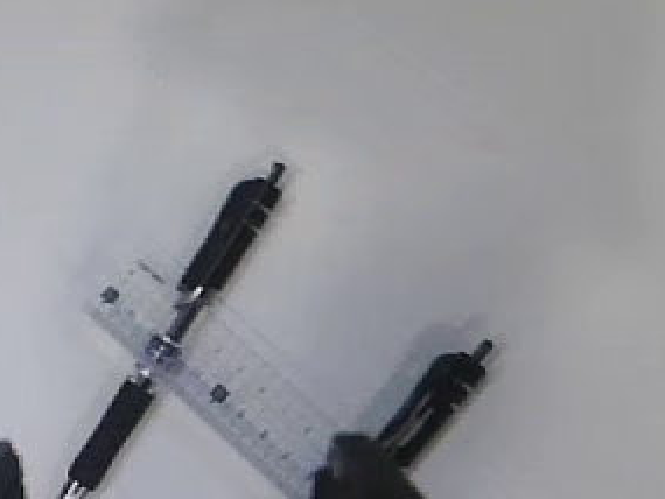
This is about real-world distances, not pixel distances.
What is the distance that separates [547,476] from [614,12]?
168 millimetres

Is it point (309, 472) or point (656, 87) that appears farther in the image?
point (656, 87)

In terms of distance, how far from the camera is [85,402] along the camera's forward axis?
0.392m

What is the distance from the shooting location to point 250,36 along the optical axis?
16.59 inches

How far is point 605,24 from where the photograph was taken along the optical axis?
1.413 ft

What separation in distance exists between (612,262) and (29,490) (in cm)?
21.6

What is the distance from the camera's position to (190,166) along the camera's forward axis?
41.0 centimetres

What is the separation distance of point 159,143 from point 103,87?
0.099 feet

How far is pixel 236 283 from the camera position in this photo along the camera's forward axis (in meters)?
0.404

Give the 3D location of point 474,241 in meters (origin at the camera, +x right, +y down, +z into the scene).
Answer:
(0.049, -0.003, 0.412)

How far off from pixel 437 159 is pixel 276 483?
12.8 centimetres

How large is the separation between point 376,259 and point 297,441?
0.069 m

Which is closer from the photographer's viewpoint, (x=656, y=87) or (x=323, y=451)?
(x=323, y=451)

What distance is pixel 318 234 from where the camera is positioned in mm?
409

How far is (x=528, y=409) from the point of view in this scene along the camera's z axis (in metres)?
0.402

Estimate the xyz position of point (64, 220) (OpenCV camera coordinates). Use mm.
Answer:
(-96, -10, 404)

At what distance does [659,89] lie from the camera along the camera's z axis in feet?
1.401

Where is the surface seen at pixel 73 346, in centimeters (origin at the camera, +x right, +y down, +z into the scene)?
(-9.1, 3.4, 39.6)

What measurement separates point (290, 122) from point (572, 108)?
3.93 inches

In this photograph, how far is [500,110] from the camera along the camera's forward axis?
42.2cm
